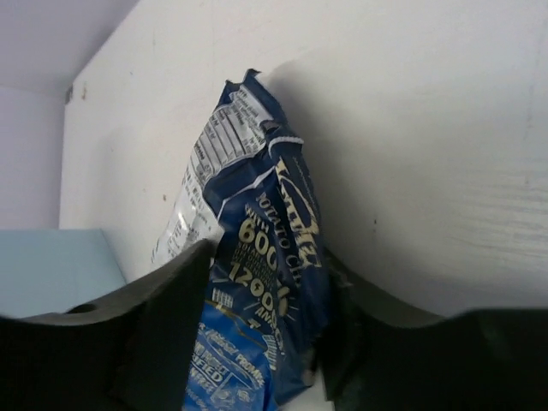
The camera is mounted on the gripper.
the blue-white bag seen at (258, 189) distance from viewpoint:
0.13 metres.
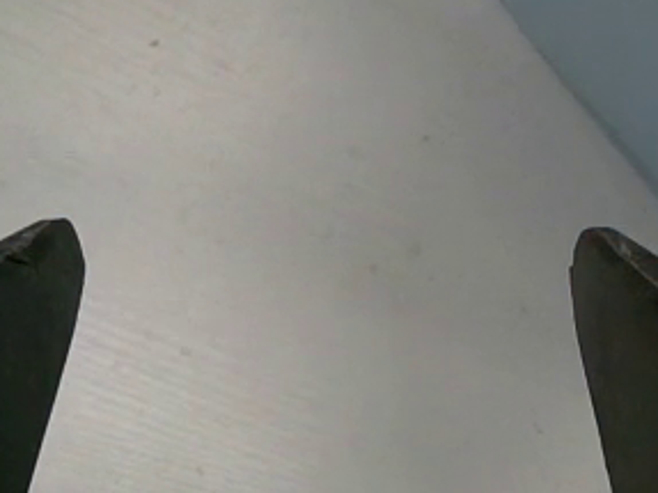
pixel (5, 88) distance from viewpoint:
0.29 metres.
